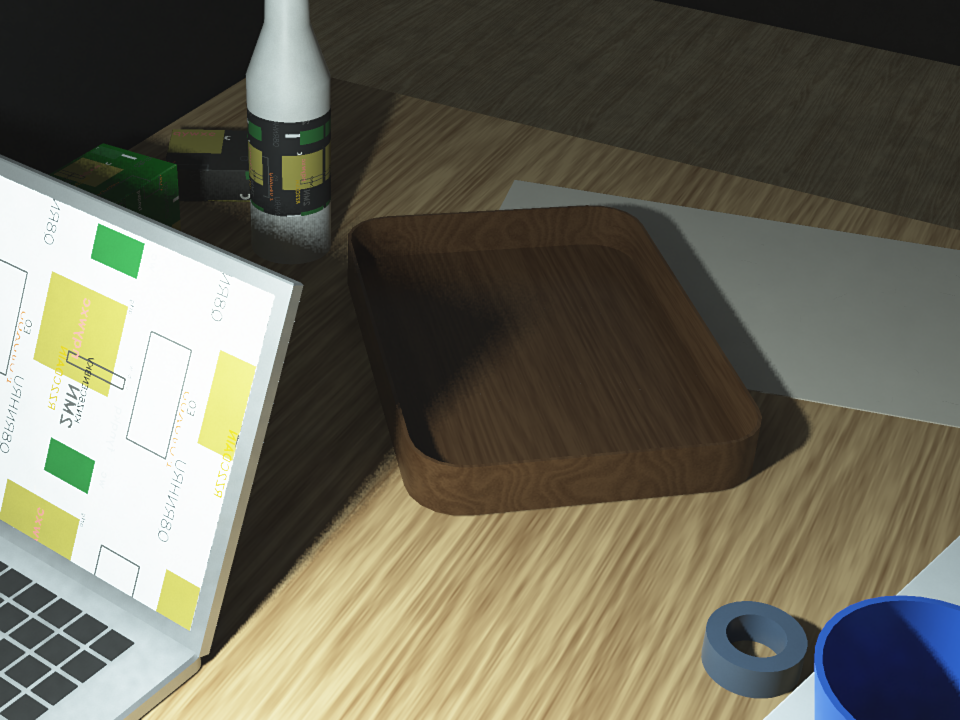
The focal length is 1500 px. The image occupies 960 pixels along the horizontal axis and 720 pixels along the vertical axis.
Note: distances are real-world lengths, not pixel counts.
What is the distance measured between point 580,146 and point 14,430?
0.65 m

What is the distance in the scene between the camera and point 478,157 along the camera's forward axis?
4.227 feet

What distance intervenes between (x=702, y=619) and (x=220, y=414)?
11.27 inches

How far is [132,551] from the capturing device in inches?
30.71

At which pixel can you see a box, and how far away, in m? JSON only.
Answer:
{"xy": [211, 164], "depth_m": 1.188}

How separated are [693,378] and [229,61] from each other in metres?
0.60

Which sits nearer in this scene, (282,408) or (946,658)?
(946,658)

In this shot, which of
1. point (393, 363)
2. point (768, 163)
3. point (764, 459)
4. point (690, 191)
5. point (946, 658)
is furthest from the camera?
point (768, 163)

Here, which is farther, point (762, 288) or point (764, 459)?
point (762, 288)

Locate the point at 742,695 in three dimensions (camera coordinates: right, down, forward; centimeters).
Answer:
(13.6, 17.3, 77.5)

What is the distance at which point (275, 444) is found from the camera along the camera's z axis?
933 millimetres

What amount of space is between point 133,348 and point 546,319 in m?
0.37

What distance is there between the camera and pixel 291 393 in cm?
98.0

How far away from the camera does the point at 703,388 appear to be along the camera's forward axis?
1003 mm

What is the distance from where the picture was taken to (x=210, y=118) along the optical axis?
1.33 m

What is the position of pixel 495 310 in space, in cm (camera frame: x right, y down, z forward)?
(1.1, -3.5, 107.2)

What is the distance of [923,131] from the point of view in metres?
3.70

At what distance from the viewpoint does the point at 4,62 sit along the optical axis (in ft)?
3.63
